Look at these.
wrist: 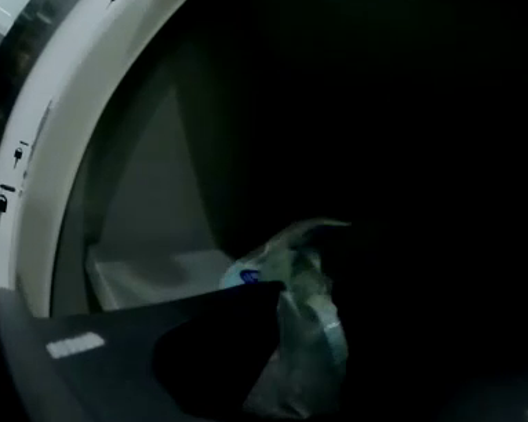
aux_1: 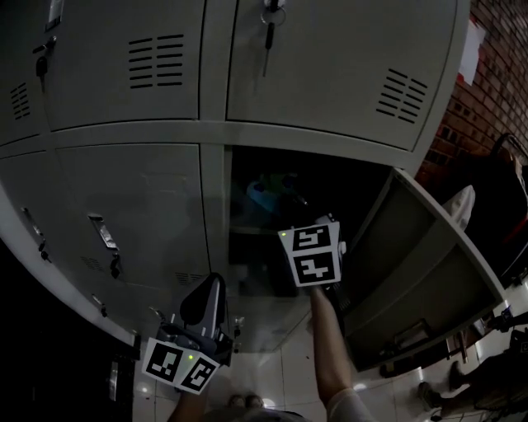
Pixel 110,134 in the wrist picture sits 11.9 cm from the camera.
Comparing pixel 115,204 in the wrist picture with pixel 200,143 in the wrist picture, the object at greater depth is pixel 200,143 in the wrist picture.
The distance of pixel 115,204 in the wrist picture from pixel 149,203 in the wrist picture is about 2.5 cm.
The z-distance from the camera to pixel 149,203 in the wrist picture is 15.5 cm.
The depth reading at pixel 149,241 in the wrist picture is 16.6 cm.
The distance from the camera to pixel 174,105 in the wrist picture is 13.4 cm.
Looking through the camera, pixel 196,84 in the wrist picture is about 13.5 cm away.
